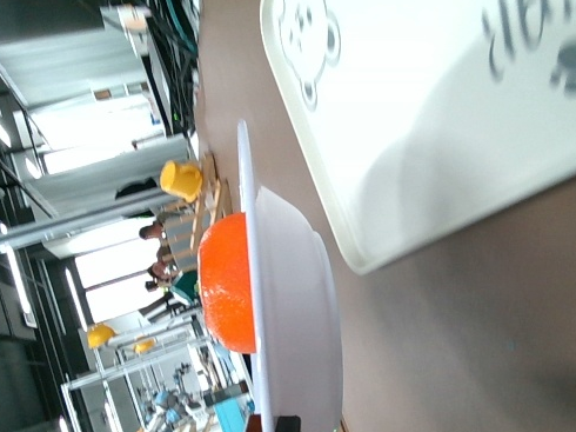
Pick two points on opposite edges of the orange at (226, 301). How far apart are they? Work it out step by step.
Real size ~ 6.1 cm
Endpoints: (220, 220), (230, 348)
Size in pixels = sqrt((230 - 220)**2 + (348 - 220)**2) = 128 px
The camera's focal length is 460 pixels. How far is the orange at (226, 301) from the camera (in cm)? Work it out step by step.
Distance from the camera = focal length * real size / size in pixels = 460 * 6.1 / 128 = 21.9 cm
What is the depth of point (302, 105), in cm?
42.8
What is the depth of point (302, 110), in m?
0.431
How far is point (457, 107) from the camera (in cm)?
23.8
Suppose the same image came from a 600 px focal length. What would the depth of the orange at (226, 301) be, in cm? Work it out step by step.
Distance from the camera = focal length * real size / size in pixels = 600 * 6.1 / 128 = 28.6 cm
